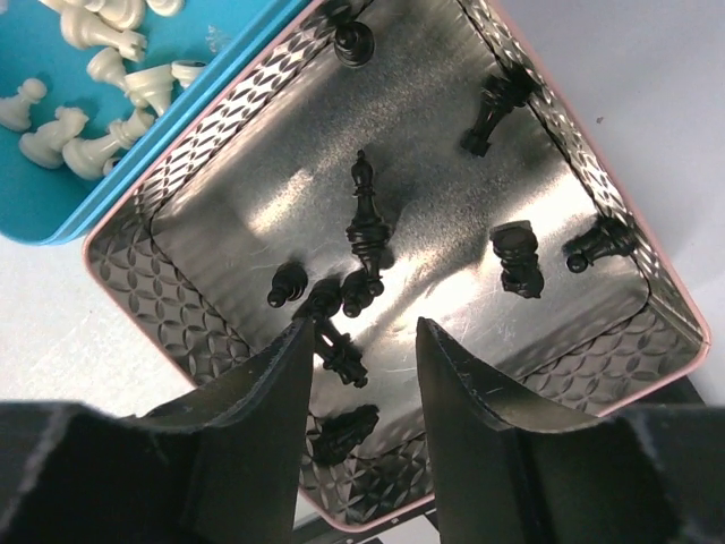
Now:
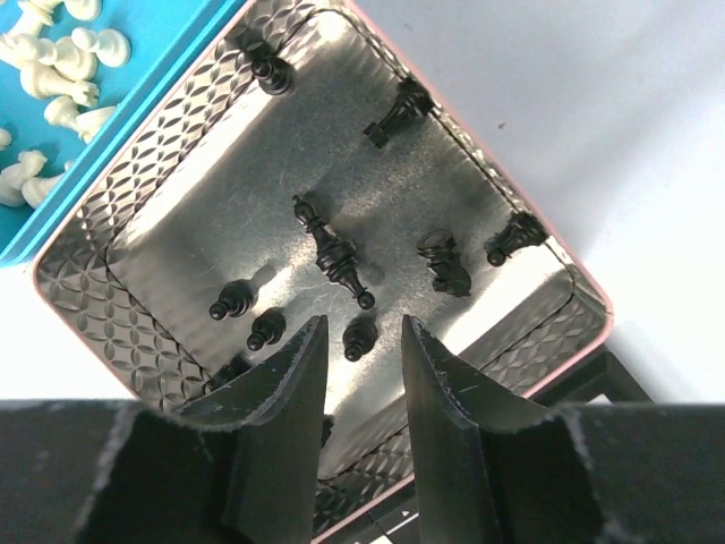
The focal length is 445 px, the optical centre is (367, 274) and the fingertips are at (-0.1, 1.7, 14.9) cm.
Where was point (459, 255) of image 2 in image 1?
[536, 257]
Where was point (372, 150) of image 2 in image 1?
[453, 136]
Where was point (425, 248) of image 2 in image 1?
[503, 249]
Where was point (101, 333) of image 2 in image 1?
[153, 315]
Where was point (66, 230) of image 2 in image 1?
[121, 208]
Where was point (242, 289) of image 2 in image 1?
[298, 273]
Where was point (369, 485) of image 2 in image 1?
[419, 474]
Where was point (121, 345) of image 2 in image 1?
[173, 326]
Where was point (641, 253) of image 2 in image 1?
out of view
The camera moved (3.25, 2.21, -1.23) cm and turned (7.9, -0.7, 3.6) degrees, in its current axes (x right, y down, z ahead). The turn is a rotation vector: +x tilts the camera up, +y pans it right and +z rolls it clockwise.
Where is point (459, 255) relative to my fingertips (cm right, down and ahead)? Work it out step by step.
Match in image 1: (536, 257)
Lens distortion: small
Without the rotation = (536, 257) rotated by (-7.9, 0.7, -3.6) degrees = (543, 308)
Disparity in x = 543 - 459 = 84 px
Pixels from centre = 543 - 367 = 176 px
Depth = (focal length * move right - pixels from centre * move ahead) / disparity = (445 * 3.25 - 176 * (-1.23)) / 84 = (1446.25 - (-216.48)) / 84 = 1662.73 / 84 = 19.8 cm
Right of the camera = (x - centre x) * depth / focal length = (459 - 367) * 19.8 / 445 = 4.1 cm
Down from the camera = (y - centre y) * depth / focal length = (255 - 274) * 19.8 / 445 = -0.8 cm
From the fingertips = (right, down, depth) - fingertips = (4.1, -0.8, 19.8) - (-0.1, 1.7, 14.9) = (4.2, -2.5, 4.9) cm
Between the fingers? no
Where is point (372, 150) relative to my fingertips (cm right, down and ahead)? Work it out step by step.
Match in image 1: (453, 136)
Lens distortion: small
Without the rotation = (453, 136) rotated by (-7.9, 0.7, -3.6) degrees = (449, 196)
Disparity in x = 449 - 372 = 77 px
Pixels from centre = 449 - 367 = 82 px
Depth = (focal length * move right - pixels from centre * move ahead) / disparity = (445 * 3.25 - 82 * (-1.23)) / 77 = (1446.25 - (-100.86)) / 77 = 1547.11 / 77 = 20.1 cm
Right of the camera = (x - centre x) * depth / focal length = (372 - 367) * 20.1 / 445 = 0.2 cm
Down from the camera = (y - centre y) * depth / focal length = (150 - 274) * 20.1 / 445 = -5.6 cm
From the fingertips = (right, down, depth) - fingertips = (0.2, -5.6, 20.1) - (-0.1, 1.7, 14.9) = (0.3, -7.3, 5.2) cm
Between the fingers? no
